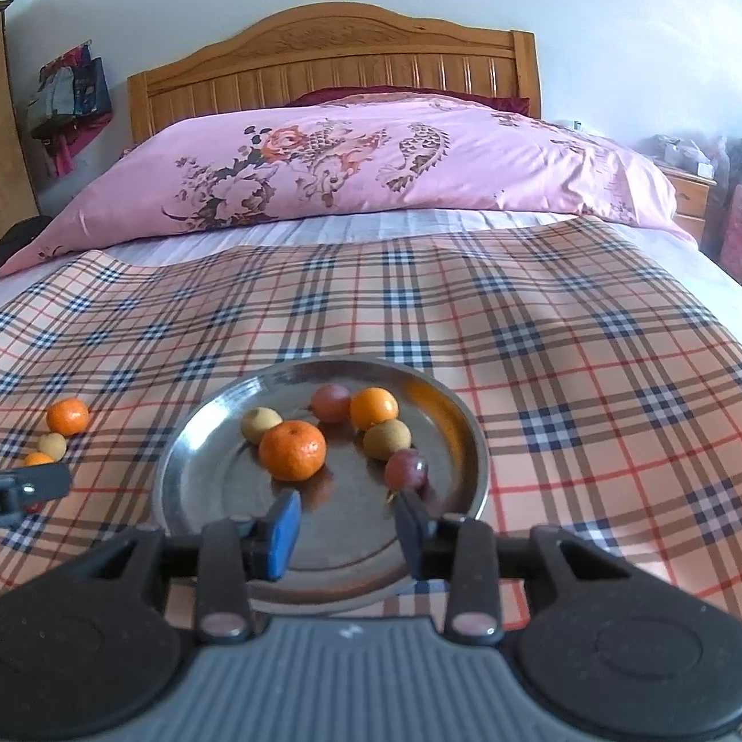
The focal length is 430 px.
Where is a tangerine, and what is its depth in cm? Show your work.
Location: (293, 448)
Edge pixels: (269, 472), (316, 428)
Apparent size = √((316 - 269)² + (472 - 428)²) = 64 px
Actual size ≈ 4.2 cm
Distance from the camera = focal length × actual size / apparent size = 430 × 4.2 / 64 = 28.2 cm
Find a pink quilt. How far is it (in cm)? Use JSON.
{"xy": [369, 151], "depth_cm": 75.9}
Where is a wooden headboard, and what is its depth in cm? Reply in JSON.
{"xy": [300, 51], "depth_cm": 146.1}
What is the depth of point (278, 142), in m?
0.765
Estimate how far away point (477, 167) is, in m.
0.763
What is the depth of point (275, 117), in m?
0.809
